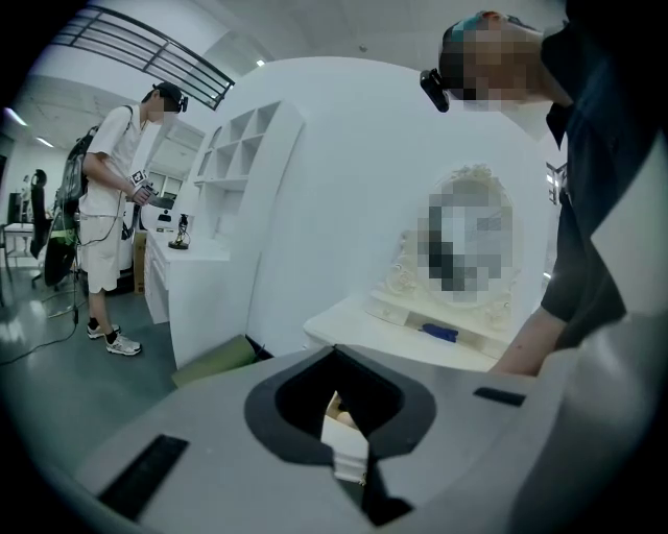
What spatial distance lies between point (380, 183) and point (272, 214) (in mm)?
731

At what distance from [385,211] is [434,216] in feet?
0.81

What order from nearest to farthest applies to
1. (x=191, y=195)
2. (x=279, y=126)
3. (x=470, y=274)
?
(x=470, y=274), (x=191, y=195), (x=279, y=126)

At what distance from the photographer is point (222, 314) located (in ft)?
2.97

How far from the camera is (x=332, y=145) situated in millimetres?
865

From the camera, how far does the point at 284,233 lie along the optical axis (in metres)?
1.00

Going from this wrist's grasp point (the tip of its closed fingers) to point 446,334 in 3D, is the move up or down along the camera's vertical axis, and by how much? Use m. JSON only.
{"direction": "down", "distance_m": 0.235}

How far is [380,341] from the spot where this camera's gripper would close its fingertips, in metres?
0.40

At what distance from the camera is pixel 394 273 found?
0.72 meters

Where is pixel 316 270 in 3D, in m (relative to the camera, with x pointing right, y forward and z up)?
(-0.088, 0.914, -0.015)

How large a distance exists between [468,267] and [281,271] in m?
1.07

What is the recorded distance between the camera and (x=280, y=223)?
1.01 meters

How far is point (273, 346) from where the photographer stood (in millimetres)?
1067

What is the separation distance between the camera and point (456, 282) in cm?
64.5

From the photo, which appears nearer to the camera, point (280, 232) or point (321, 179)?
point (321, 179)

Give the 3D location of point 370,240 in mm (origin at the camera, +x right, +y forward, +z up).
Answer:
(197, 793, 143)

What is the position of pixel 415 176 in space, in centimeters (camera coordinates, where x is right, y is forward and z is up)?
(43.2, 68.6, 47.0)

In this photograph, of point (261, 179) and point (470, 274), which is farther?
point (261, 179)

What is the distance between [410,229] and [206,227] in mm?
1587

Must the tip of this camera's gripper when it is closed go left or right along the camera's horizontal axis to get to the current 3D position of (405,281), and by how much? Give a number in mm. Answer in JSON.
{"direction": "right", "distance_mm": 337}

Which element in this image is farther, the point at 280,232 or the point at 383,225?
the point at 280,232

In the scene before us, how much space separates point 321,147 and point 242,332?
149.6cm

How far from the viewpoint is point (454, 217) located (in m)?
0.64

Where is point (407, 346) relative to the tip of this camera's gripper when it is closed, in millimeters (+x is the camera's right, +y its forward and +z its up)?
(235, 337, -200)

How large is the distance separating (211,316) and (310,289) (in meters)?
0.66

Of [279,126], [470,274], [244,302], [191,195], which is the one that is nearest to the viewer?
[470,274]

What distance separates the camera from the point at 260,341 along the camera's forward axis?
1115 millimetres
